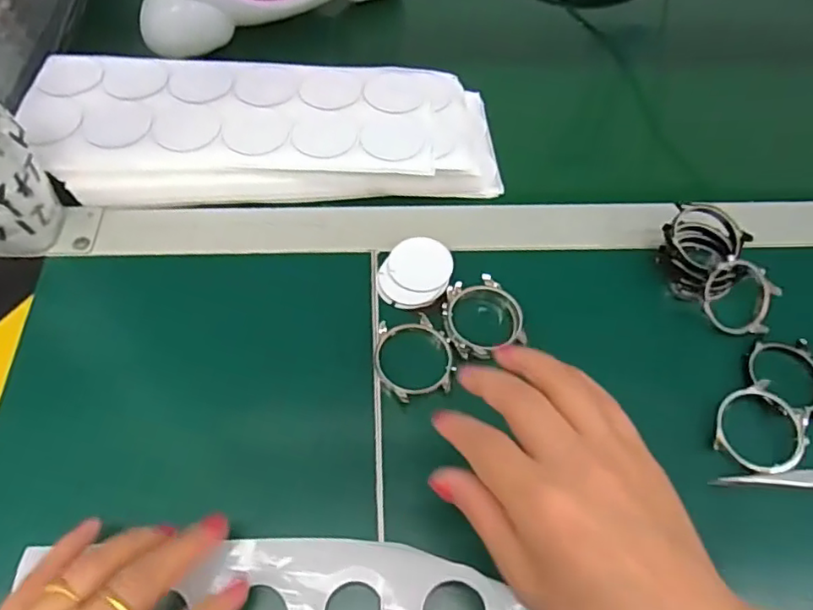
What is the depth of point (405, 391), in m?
0.344
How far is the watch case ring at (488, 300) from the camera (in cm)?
35.5
